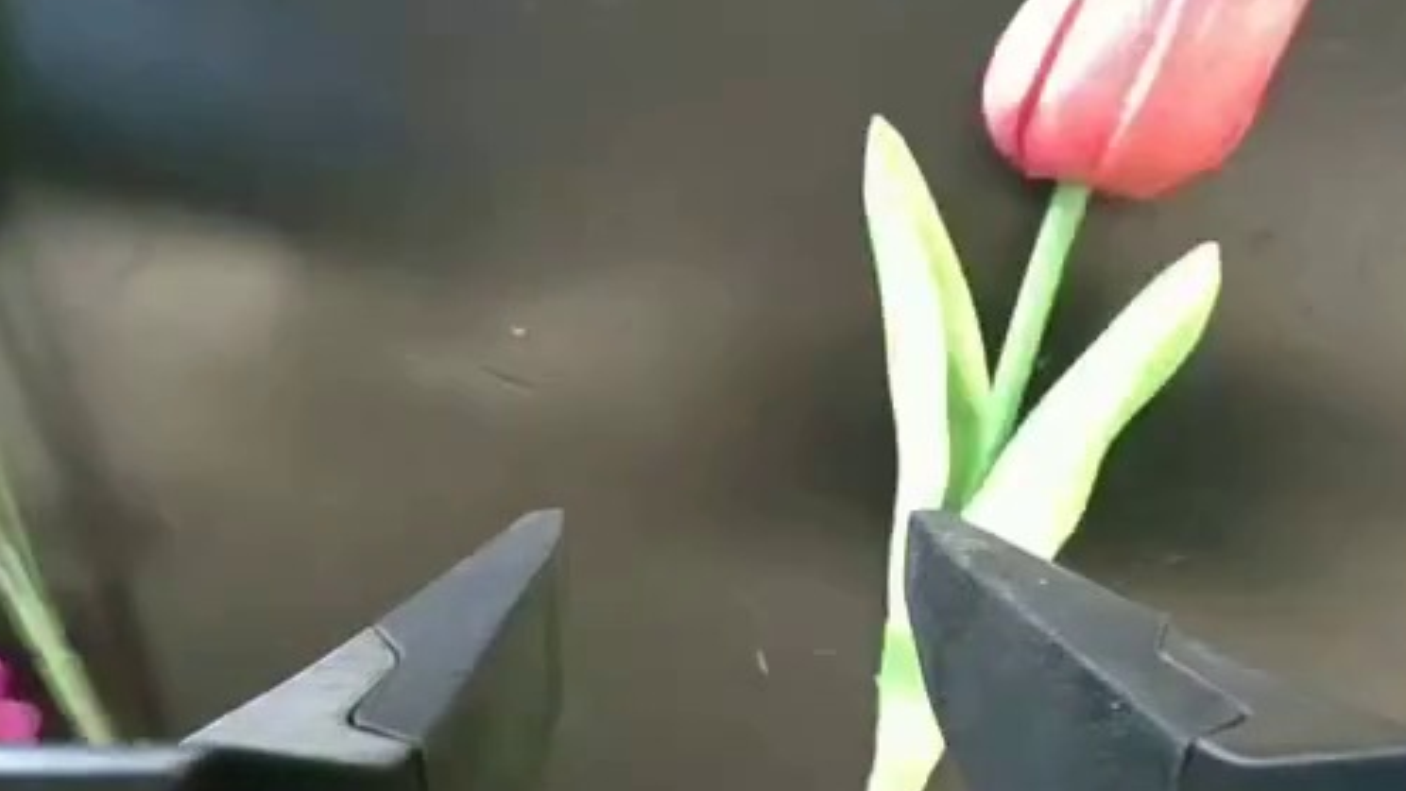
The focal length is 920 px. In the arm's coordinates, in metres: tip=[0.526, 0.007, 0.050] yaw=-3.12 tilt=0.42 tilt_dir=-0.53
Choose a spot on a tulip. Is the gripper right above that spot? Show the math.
Tulip: at (1160, 26)
Going straight down, the gripper lands at: (854, 458)
Offset right in the image ≈ 0.043 m
Offset up in the image ≈ 0.067 m
Image right, in the arm's axes = (cos(yaw), sin(yaw)) = (cos(-3.12), sin(-3.12)) = (-1.000, -0.022)
Image up, in the arm's axes = (-sin(yaw), cos(yaw)) = (0.022, -1.000)
Move = offset right × image right + offset up × image up = 0.043 × (-1.000, -0.022) + 0.067 × (0.022, -1.000) = (-0.042, -0.068) m
Goal = tip + move = (0.526, 0.007) + (-0.042, -0.068) = (0.484, -0.061) m
Distance to move = √((-0.042)² + (-0.068)²) = 0.080 m
Lined up (within 0.02 m)? 0.080 ≥ 0.02, so no
